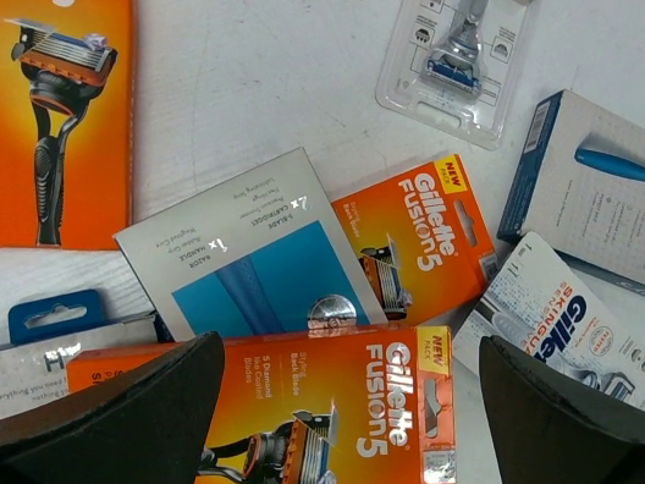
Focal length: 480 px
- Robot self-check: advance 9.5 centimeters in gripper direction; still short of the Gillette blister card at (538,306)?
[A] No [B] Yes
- [B]
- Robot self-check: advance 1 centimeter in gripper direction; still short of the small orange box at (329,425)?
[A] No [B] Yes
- [B]
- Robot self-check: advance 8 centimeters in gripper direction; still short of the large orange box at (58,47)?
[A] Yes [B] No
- [A]
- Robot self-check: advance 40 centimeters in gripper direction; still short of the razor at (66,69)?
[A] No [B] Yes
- [A]
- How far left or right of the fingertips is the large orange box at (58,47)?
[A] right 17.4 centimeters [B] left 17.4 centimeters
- [B]
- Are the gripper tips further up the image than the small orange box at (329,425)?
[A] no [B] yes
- [B]
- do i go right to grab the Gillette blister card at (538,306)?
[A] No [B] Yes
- [B]
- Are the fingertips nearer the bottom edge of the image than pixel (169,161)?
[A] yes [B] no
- [A]
